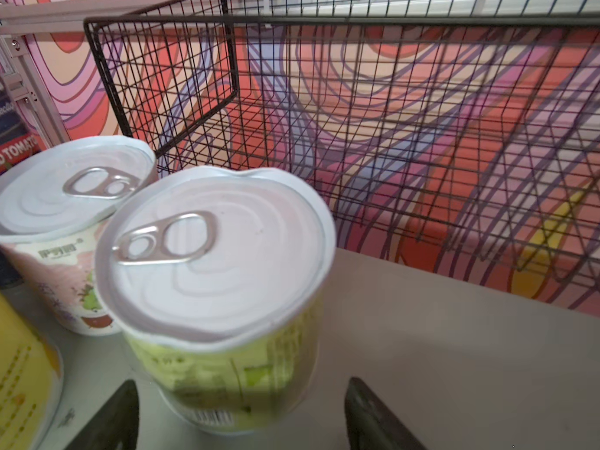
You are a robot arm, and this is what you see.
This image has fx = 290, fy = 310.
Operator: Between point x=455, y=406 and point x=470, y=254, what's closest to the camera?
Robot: point x=455, y=406
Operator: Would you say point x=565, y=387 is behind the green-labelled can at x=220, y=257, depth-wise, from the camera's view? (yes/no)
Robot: yes
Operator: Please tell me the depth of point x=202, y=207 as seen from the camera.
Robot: around 9.8 cm
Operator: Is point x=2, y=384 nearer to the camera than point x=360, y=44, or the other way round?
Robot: point x=2, y=384
